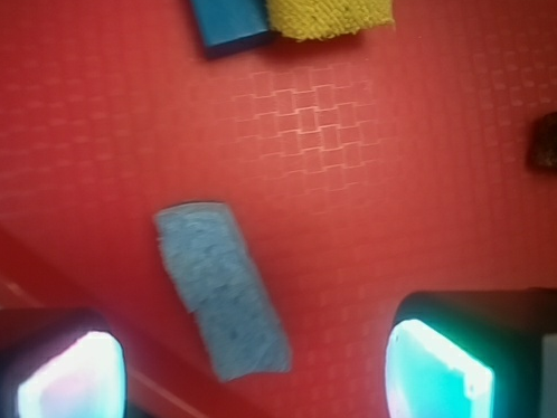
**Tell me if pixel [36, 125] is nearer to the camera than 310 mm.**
yes

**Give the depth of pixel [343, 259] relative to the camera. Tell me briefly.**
158 mm or so.

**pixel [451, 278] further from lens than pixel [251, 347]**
yes

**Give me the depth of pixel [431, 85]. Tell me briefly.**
Roughly 160 mm.

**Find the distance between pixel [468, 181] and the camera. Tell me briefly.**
165 mm or so.

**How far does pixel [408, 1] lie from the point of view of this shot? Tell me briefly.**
156 mm from the camera.

